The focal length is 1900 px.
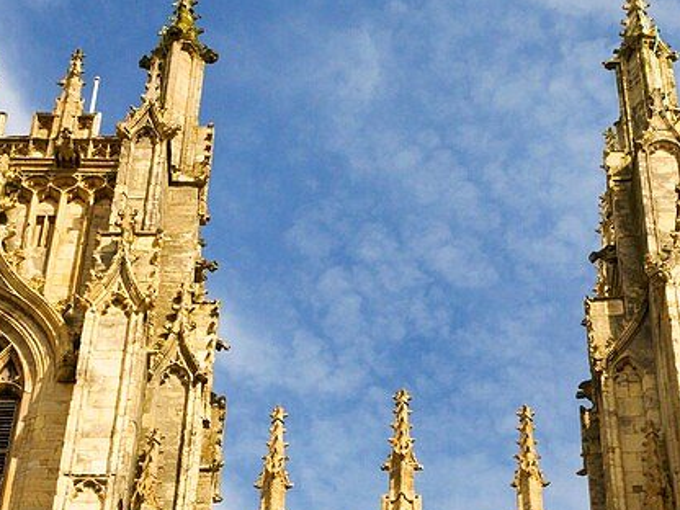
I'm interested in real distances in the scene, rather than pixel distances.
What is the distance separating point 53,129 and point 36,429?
323 inches

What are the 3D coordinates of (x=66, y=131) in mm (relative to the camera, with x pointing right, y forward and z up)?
(-5241, 36451, 2364)

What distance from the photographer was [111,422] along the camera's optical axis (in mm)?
28801

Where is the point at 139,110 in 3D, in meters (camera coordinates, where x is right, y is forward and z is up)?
(-3.71, 35.26, 2.68)

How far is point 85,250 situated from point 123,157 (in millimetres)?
1875

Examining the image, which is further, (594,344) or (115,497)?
(594,344)

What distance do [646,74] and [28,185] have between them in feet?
39.0

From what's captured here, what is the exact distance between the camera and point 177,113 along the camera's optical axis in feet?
121

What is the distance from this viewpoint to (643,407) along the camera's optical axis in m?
31.0

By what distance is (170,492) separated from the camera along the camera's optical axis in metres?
30.4

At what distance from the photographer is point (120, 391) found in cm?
2934

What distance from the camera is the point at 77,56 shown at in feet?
128

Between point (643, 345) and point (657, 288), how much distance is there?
1624mm

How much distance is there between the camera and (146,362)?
30617mm

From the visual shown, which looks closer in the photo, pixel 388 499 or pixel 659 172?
pixel 388 499

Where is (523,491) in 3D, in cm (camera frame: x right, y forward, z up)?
(273, 2817, -351)

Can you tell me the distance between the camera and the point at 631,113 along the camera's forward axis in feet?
119

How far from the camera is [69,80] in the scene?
3854 centimetres

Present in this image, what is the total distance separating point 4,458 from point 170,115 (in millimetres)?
8783

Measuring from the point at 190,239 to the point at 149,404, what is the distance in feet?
14.7

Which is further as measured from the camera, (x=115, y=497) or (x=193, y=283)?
(x=193, y=283)
